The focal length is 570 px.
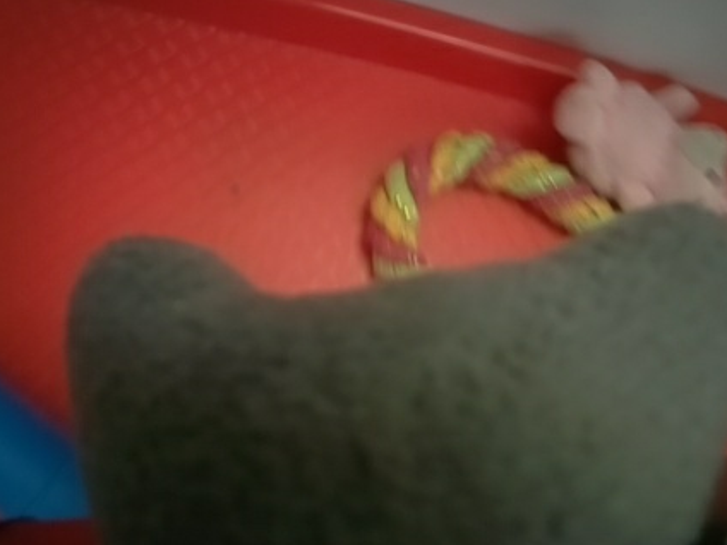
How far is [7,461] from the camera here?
165 mm

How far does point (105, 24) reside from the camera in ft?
0.660

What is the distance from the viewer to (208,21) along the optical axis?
0.205 metres

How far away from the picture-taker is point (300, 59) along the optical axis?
0.685ft

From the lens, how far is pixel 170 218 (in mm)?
199

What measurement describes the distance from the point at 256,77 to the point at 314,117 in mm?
24

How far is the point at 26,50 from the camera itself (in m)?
0.197

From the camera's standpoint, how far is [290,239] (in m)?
0.203

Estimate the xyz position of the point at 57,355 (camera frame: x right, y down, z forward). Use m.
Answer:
(-0.103, 0.028, 0.192)

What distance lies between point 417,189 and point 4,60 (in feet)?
0.486

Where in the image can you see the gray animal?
(414, 484)

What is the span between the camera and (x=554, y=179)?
205 millimetres

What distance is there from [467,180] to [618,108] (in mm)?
58

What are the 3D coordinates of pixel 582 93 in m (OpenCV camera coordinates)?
(0.075, -0.062, 0.192)

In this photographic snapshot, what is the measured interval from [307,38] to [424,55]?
42 millimetres
